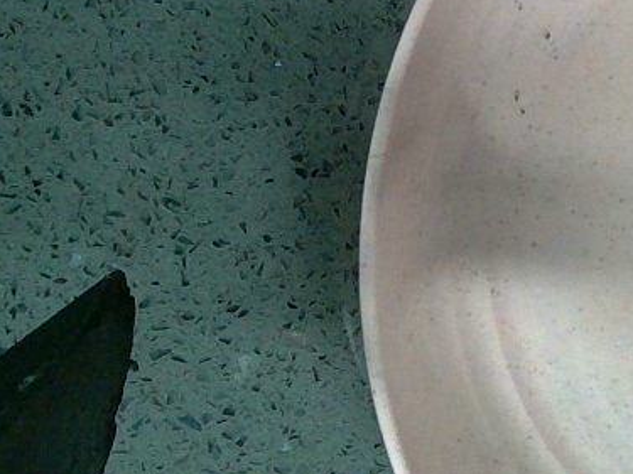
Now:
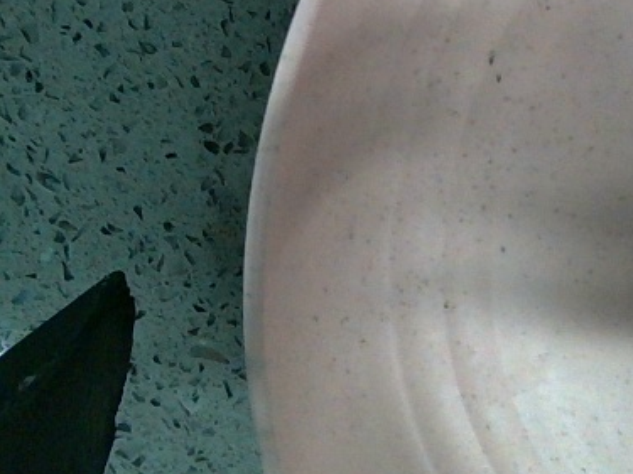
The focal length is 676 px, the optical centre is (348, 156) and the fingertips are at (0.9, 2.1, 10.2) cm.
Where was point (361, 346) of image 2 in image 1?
[431, 323]
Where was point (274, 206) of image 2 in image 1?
[381, 202]
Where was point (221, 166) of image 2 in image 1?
[309, 187]
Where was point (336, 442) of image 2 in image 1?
[419, 400]
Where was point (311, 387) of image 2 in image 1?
[399, 353]
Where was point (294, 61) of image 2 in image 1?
[391, 107]
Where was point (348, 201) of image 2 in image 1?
[418, 206]
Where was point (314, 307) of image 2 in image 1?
[398, 289]
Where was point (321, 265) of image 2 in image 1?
[401, 256]
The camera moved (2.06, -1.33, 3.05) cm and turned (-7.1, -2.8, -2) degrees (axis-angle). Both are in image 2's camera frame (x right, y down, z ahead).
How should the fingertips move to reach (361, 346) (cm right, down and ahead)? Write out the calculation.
In image 1: (431, 323)
Lens distortion: small
With the camera's turn undone = (431, 323) rotated by (7.1, 2.8, 2) degrees = (458, 240)
Parallax in y = 240 - 346 = -106 px
Pixels from centre = 240 - 156 = 84 px
Depth = (focal length · move down - pixels from centre · move ahead) / parallax = (676 · (-1.33) - 84 · 3.05) / (-106) = (-899.08 - 256.2) / (-106) = -1155.28 / (-106) = 10.9 cm
Right of the camera = (x - centre x) · depth / focal length = (361 - 348) · 10.9 / 676 = 0.2 cm
Down from the camera = (y - centre y) · depth / focal length = (346 - 156) · 10.9 / 676 = 3.1 cm
Offset = (right, down, depth) - fingertips = (0.2, 3.1, 10.9) - (0.9, 2.1, 10.2) = (-0.7, 1.0, 0.7) cm
Is that point where the fingertips would close? maybe
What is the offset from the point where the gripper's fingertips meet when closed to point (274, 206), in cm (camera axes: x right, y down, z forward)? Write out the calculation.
In image 1: (381, 202)
Lens distortion: small
With the camera's turn undone = (381, 202) rotated by (7.1, 2.8, 2) degrees = (414, 120)
Parallax in x = 414 - 274 = 140 px
Pixels from centre = 414 - 348 = 66 px
Depth = (focal length · move right - pixels from centre · move ahead) / parallax = (676 · 2.06 - 66 · 3.05) / 140 = (1392.56 - 201.3) / 140 = 1191.26 / 140 = 8.5 cm
Right of the camera = (x - centre x) · depth / focal length = (274 - 348) · 8.5 / 676 = -0.9 cm
Down from the camera = (y - centre y) · depth / focal length = (206 - 156) · 8.5 / 676 = 0.6 cm
Offset = (right, down, depth) - fingertips = (-0.9, 0.6, 8.5) - (0.9, 2.1, 10.2) = (-1.8, -1.5, -1.7) cm
Is that point where the fingertips would close? no
